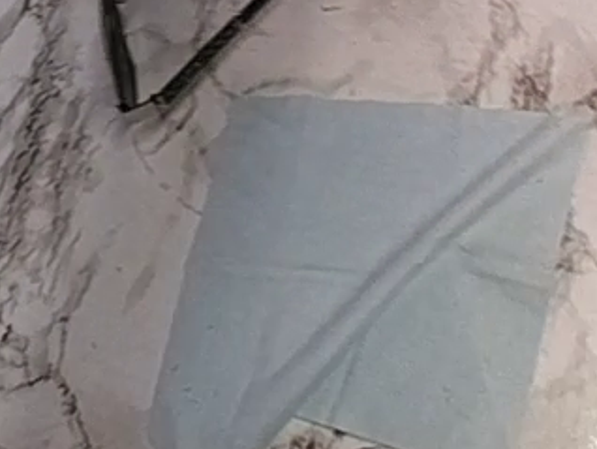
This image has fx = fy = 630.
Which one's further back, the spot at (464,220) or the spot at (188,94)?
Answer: the spot at (188,94)
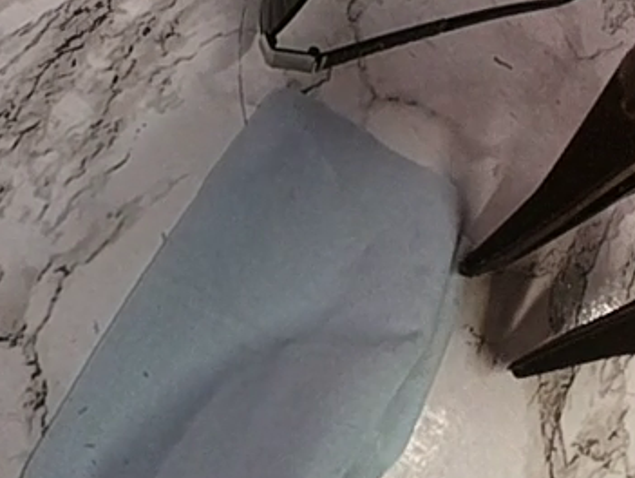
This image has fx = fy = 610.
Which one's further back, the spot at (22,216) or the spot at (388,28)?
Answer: the spot at (388,28)
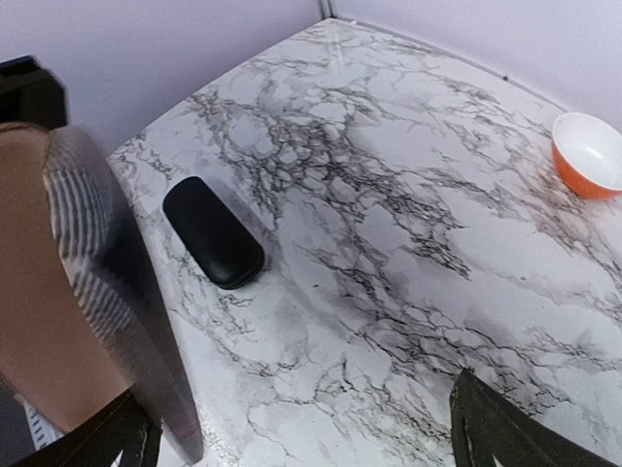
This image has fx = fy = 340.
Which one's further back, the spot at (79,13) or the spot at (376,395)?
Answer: the spot at (79,13)
